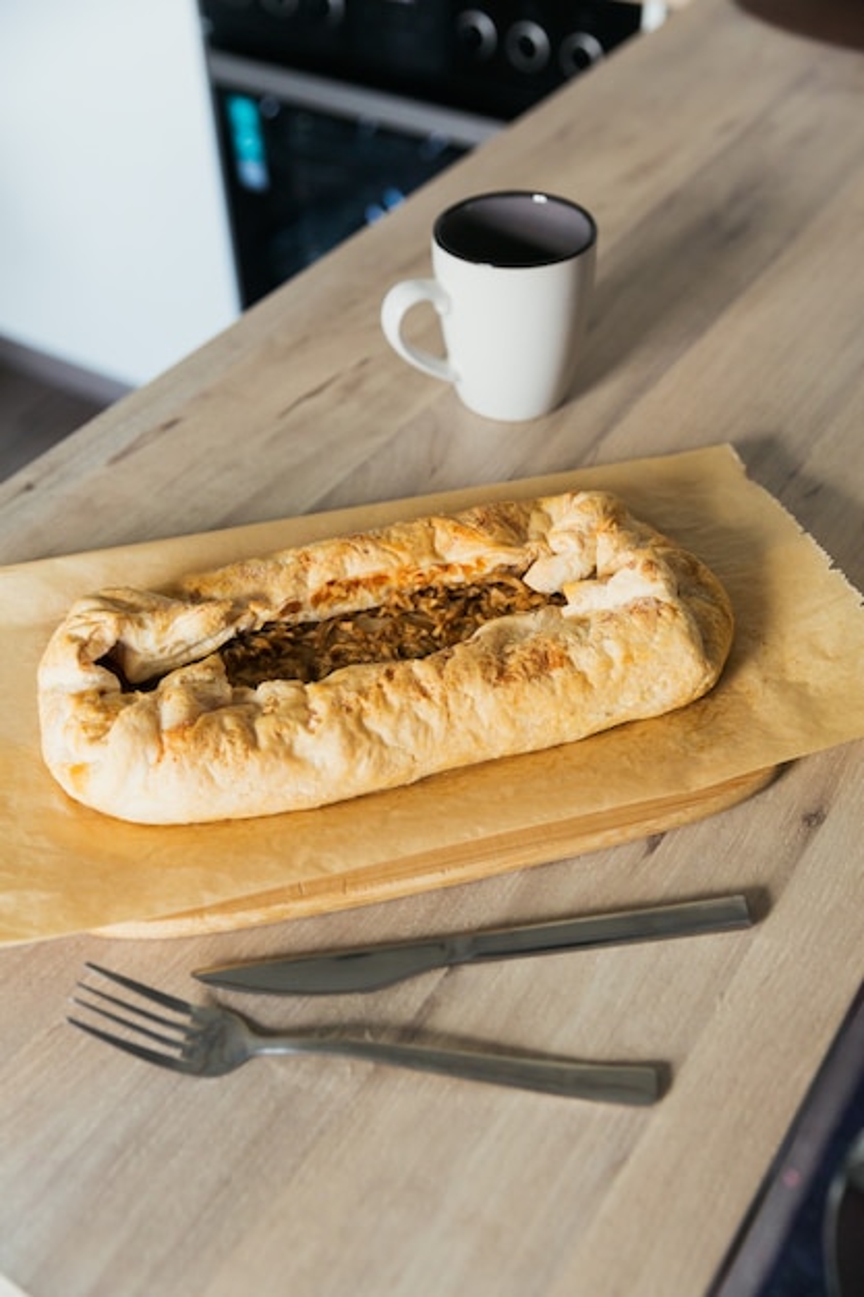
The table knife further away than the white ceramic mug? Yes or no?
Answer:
No.
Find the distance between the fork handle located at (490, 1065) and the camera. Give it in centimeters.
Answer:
66.4 cm.
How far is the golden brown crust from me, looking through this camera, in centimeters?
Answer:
71.8 cm.
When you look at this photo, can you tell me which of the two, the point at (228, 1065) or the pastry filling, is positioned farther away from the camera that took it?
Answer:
The pastry filling.
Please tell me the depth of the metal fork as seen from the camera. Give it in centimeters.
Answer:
67.1 cm.
